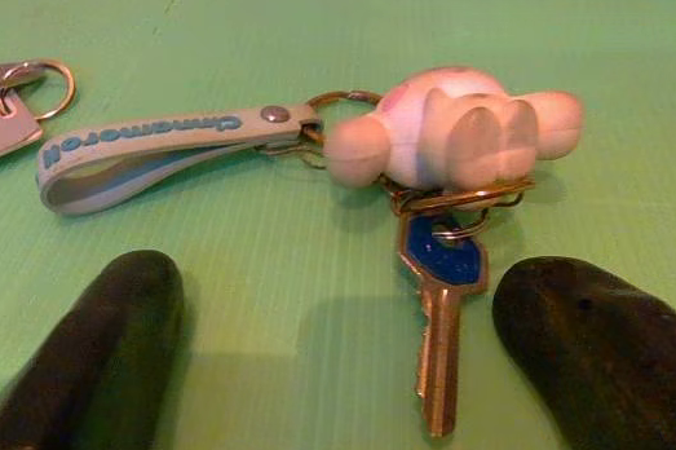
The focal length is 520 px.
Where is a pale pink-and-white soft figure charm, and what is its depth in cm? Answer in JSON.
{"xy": [450, 137], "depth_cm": 9.5}
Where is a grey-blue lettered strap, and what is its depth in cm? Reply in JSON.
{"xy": [153, 142], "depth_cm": 11.6}
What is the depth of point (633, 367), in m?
0.066
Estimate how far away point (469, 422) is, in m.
0.086
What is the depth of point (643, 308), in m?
0.073
